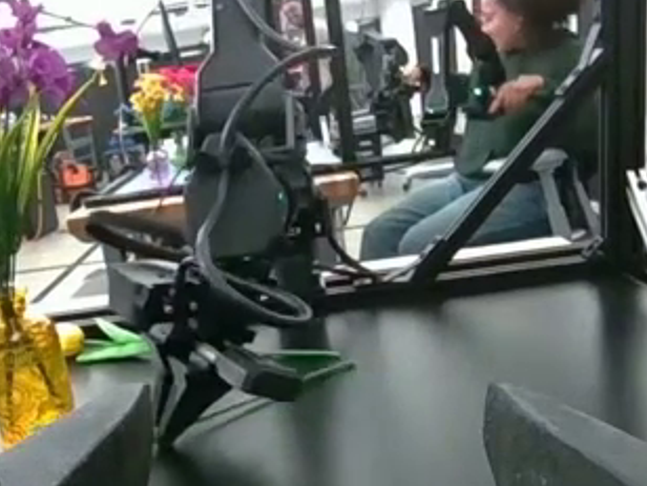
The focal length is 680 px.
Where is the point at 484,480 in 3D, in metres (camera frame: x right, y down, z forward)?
(0.098, 0.147, 0.418)

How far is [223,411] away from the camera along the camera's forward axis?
543mm

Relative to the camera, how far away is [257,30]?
514mm

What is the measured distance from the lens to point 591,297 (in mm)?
706

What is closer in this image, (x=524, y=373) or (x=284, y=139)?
(x=284, y=139)

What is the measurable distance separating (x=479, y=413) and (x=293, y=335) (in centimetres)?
24.3

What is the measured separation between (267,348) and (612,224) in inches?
15.71

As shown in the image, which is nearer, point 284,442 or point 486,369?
point 284,442

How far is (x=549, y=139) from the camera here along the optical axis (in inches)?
29.39

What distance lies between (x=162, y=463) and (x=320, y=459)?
0.12 meters

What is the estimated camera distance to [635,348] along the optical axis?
57.9 centimetres

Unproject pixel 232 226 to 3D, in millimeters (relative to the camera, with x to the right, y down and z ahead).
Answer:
(-55, -10, 406)

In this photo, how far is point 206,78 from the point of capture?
492mm

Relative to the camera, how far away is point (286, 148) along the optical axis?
46.6cm

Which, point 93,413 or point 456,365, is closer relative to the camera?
point 93,413

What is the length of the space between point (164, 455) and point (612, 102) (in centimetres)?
56.9

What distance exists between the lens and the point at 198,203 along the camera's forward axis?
40.7 cm
